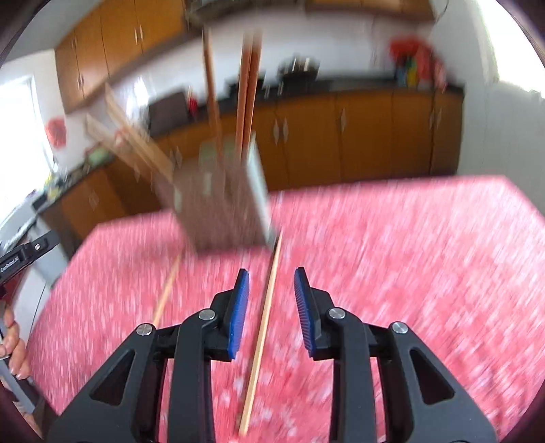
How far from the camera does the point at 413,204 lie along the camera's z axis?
0.316m

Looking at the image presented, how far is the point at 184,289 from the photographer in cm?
27.0

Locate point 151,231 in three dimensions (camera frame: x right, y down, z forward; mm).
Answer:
(-270, 21, 415)

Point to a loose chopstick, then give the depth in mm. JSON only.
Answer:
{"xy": [262, 327], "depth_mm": 205}

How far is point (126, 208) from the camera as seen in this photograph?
164.8 cm

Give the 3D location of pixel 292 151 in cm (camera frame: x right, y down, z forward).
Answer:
(13.2, -46.6, 135.2)

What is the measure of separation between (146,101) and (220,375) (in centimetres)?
229.0

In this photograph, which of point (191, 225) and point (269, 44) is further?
point (269, 44)

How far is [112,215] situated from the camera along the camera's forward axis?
146.8 cm

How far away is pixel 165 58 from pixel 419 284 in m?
2.288

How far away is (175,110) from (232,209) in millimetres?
1860

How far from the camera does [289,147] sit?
52.45 inches

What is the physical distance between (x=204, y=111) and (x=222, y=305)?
69.09 inches

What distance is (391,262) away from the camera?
23.6cm

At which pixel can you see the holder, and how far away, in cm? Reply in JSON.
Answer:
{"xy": [221, 204], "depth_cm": 25.9}

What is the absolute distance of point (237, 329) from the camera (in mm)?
77

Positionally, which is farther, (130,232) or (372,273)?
(130,232)

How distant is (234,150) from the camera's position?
21.1 cm

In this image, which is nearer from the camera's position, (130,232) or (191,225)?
(191,225)
